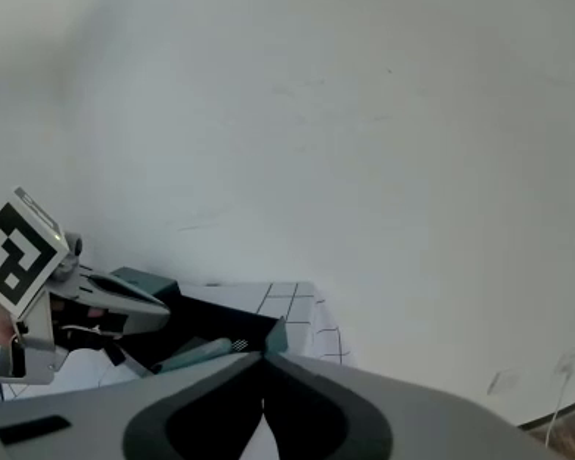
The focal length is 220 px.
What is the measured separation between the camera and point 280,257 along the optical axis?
400 millimetres

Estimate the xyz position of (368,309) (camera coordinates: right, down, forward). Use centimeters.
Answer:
(15.4, 14.5, 39.0)

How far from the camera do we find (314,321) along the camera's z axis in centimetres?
32.2

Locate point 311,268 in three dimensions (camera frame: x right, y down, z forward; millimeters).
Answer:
(44, 68, 393)

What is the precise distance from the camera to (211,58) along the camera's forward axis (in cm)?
32.7

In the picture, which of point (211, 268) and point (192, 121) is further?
point (211, 268)

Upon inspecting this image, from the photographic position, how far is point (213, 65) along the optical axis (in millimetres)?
331

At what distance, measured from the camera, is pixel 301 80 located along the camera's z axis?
317 mm

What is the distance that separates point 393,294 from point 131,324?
0.397 meters

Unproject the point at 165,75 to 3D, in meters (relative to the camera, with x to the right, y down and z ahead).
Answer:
(-0.229, -0.305, 0.348)

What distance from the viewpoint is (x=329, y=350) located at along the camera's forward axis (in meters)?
0.405

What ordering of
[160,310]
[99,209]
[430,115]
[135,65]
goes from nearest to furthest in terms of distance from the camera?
[160,310]
[430,115]
[135,65]
[99,209]

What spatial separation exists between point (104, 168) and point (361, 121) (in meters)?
0.563

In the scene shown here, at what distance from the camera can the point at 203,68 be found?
0.335 meters

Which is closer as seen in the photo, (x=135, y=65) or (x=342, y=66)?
(x=342, y=66)

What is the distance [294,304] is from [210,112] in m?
0.358

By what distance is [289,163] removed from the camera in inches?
13.99

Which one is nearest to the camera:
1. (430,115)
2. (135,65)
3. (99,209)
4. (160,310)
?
(160,310)

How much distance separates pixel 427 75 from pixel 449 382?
23.88 inches

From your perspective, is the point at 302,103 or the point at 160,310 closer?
the point at 160,310

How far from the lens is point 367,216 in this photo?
35.2 centimetres

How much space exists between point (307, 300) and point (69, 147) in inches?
28.65

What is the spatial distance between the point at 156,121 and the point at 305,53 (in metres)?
0.304
